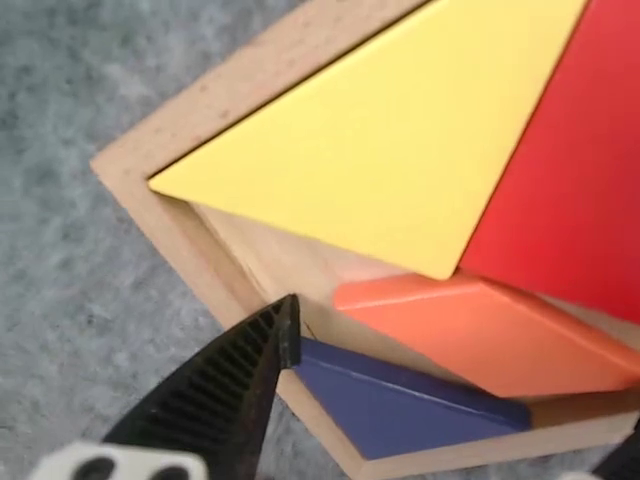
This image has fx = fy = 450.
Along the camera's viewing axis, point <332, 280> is 12 centimeters out.
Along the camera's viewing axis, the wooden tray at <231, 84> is 9 centimeters out.
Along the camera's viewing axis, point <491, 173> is 8 centimeters out.
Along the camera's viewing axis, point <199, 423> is 8 centimeters out.
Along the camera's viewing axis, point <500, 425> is 12 centimeters out.
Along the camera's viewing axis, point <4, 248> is 13 centimeters out.
